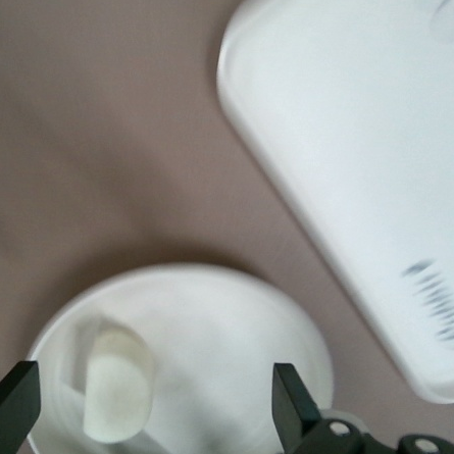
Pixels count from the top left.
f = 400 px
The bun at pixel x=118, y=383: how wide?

Around 0.041 meters across.

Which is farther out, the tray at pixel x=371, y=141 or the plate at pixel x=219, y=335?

That would be the plate.

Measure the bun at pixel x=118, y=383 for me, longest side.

close to 0.072 meters

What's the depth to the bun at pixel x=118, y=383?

I'd say 0.242 meters.

